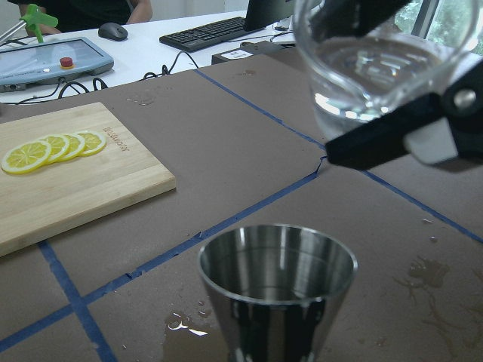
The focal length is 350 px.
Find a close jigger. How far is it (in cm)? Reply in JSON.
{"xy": [277, 280], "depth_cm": 13.8}
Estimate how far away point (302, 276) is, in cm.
13.6
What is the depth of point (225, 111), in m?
0.614
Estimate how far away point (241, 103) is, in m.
0.642
